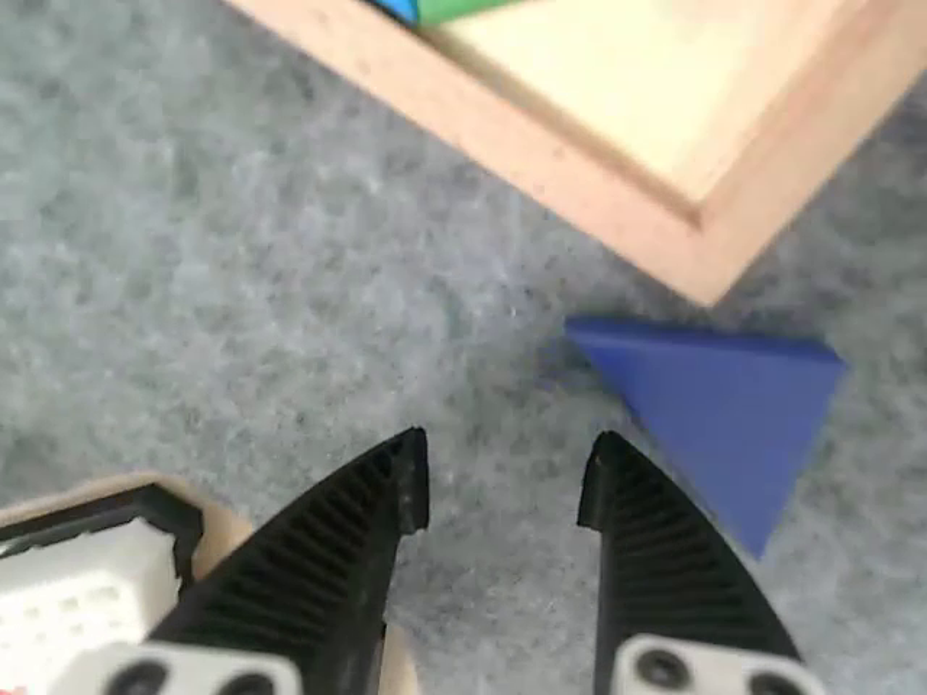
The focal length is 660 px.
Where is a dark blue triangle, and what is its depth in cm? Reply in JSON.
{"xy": [720, 407], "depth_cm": 13.2}
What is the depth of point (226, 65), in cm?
10.8
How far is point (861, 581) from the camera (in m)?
0.16
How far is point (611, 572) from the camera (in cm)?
9.2
